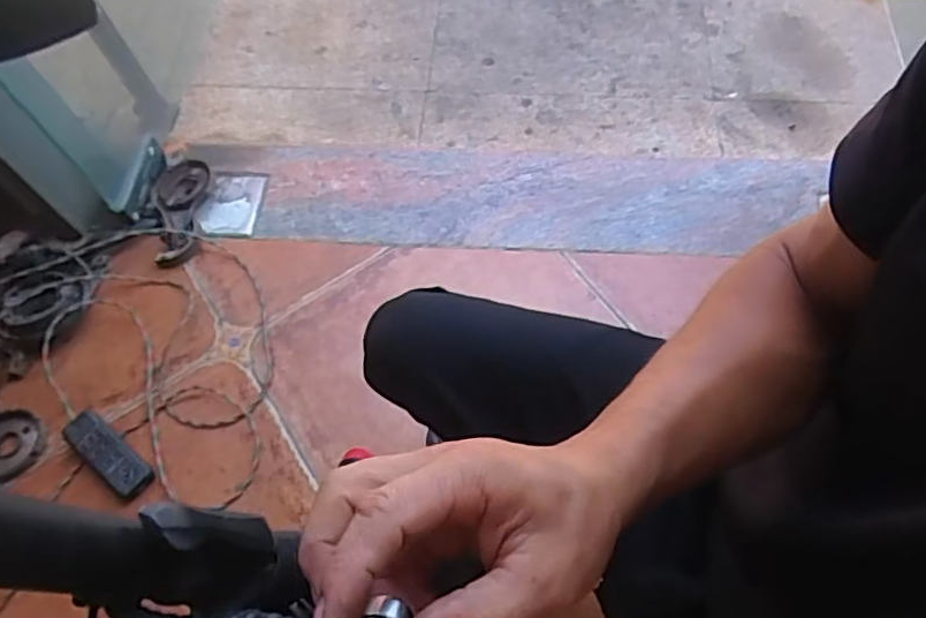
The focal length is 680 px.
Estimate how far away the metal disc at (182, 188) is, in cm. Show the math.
Opposite edges: (154, 184), (209, 184)
Real size ≈ 9.3 cm
Apparent size = 209 - 154 = 55 px
Depth = focal length × real size / apparent size = 680 × 9.3 / 55 = 115.0 cm
